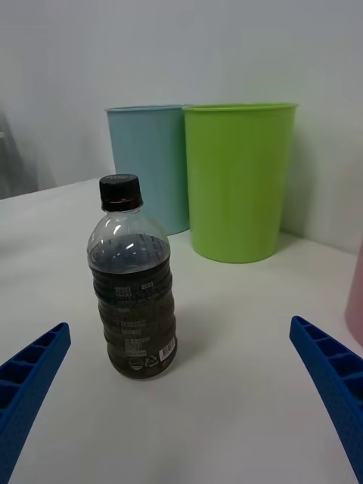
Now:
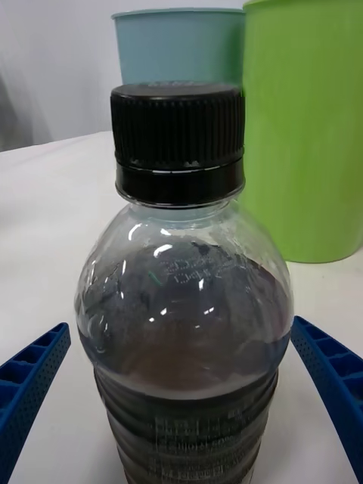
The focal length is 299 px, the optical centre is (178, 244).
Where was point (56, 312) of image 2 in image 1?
[70, 297]
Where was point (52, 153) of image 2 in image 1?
[59, 197]
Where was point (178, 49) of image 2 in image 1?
[146, 130]
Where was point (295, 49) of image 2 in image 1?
[208, 135]
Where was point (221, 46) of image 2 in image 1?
[173, 128]
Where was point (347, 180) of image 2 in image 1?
[252, 206]
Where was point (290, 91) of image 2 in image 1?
[209, 156]
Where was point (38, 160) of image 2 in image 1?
[49, 202]
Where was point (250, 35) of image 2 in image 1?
[187, 125]
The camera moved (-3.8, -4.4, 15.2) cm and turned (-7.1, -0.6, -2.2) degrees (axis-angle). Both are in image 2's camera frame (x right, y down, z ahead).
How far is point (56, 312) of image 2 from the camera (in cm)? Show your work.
Match in image 1: (70, 297)
Lens distortion: small
Corrected for the turn = (70, 297) rotated by (7.1, 0.6, 2.2) degrees = (74, 255)
Parallax in y = 255 - 312 = -57 px
Pixels from centre = 255 - 244 = 11 px
Depth = (focal length · move down - pixels from centre · move ahead) / parallax = (299 · (-4.4) - 11 · 15.2) / (-57) = (-1315.6 - 167.2) / (-57) = -1482.8 / (-57) = 26.0 cm
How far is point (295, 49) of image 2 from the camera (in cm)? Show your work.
Match in image 1: (208, 135)
Lens distortion: small
Corrected for the turn = (208, 135) rotated by (7.1, 0.6, 2.2) degrees = (218, 92)
Parallax in x = 218 - 295 = -77 px
Pixels from centre = 218 - 178 = 40 px
Depth = (focal length · move right - pixels from centre · move ahead) / parallax = (299 · (-3.8) - 40 · 15.2) / (-77) = (-1136.2 - 608) / (-77) = -1744.2 / (-77) = 22.7 cm
